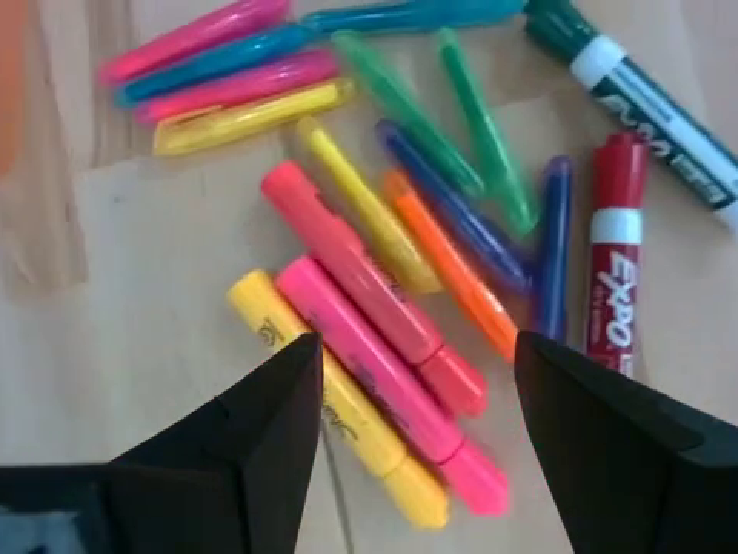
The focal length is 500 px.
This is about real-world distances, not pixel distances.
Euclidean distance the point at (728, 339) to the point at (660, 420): 15 cm.
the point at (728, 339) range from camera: 18 cm.
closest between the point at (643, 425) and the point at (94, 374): The point at (643, 425).
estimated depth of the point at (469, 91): 19 cm.
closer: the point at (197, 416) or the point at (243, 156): The point at (197, 416).
